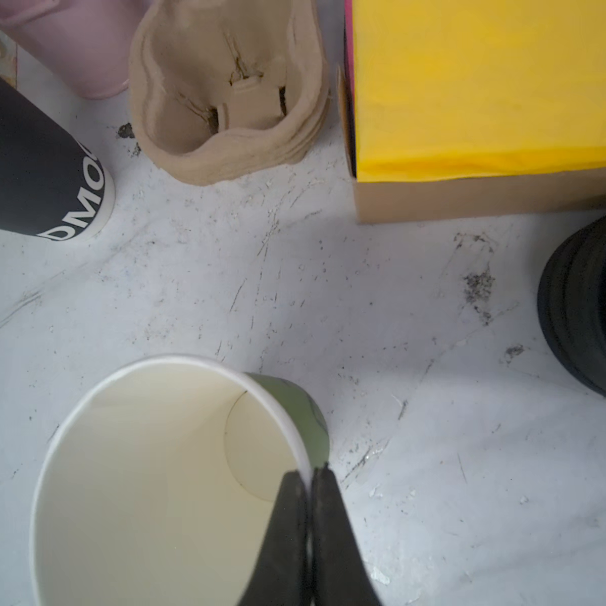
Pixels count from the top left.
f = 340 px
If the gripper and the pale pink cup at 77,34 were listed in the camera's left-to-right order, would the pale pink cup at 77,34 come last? no
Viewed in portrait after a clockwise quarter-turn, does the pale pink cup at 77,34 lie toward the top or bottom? top
